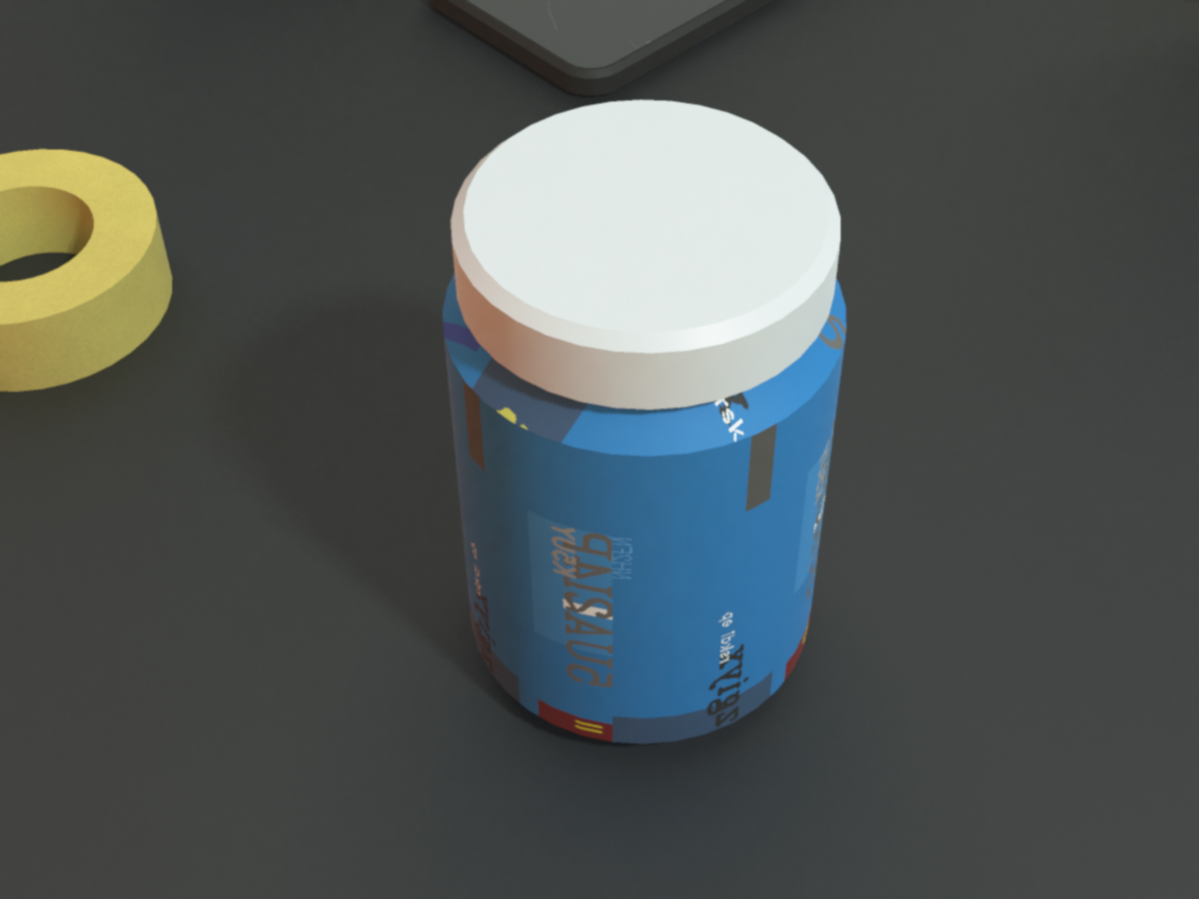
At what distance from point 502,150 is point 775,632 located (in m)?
0.09

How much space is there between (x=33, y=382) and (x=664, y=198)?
173mm

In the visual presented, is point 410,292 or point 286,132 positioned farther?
point 286,132

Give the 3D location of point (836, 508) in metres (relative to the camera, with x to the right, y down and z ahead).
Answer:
(0.047, 0.012, 0.354)

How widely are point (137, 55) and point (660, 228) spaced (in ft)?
0.82

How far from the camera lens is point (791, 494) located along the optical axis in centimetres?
27.8

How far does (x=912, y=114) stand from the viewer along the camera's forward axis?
17.46 inches

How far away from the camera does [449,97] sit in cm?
45.0

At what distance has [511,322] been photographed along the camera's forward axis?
0.824ft

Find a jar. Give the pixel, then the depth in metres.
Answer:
(642,413), 0.257 metres

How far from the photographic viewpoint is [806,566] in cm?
30.1

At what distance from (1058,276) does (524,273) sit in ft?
0.61

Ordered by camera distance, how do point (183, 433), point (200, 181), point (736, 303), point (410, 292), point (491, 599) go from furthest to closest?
point (200, 181), point (410, 292), point (183, 433), point (491, 599), point (736, 303)

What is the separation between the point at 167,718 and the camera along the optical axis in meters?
0.32

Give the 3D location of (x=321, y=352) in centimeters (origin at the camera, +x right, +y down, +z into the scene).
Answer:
(-6.0, -2.1, 38.6)

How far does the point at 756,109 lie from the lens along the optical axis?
445mm

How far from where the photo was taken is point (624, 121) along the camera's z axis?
27.8 centimetres

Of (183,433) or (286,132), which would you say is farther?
(286,132)
